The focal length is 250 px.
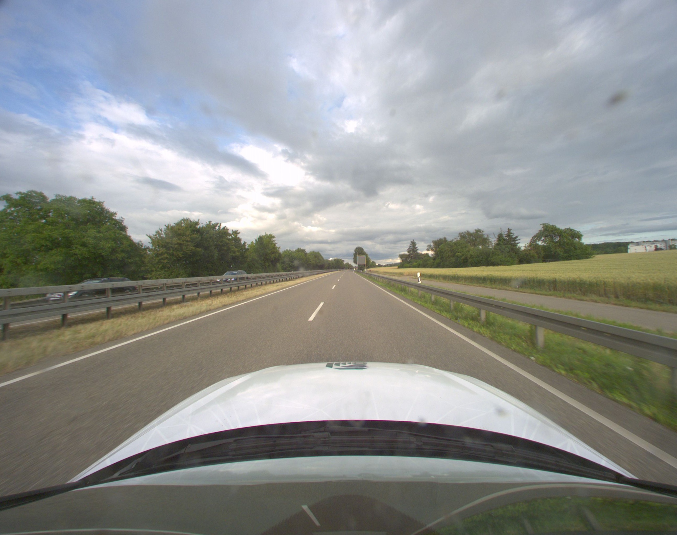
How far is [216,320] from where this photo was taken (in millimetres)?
7563

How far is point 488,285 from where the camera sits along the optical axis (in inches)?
821

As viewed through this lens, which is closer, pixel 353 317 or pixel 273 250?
pixel 353 317

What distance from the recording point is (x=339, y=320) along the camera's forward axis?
745 centimetres

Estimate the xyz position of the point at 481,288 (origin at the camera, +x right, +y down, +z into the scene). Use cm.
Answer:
(1151, 180, 2104)

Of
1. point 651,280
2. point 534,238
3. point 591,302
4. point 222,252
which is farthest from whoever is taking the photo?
point 534,238

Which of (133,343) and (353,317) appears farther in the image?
(353,317)

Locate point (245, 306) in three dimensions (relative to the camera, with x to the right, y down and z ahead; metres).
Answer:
(-4.07, 1.66, 10.56)

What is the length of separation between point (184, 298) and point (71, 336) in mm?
7541

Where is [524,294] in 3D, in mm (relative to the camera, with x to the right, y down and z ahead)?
(11162, 1724, 15562)

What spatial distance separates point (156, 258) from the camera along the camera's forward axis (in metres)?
28.1

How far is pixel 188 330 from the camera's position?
6.46 meters

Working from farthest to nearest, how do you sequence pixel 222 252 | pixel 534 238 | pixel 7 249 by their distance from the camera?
pixel 534 238 > pixel 222 252 > pixel 7 249

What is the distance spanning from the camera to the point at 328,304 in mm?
10666

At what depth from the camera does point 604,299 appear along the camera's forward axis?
11439 mm

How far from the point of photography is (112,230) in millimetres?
26399

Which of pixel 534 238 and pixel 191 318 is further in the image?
pixel 534 238

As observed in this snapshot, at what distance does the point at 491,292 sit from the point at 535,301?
4.76 metres

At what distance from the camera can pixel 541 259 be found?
63089 mm

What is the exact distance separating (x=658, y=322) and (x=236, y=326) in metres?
12.6

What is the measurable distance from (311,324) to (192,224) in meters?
34.8

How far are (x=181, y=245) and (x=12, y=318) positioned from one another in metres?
28.7

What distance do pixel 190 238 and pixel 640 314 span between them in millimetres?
38096
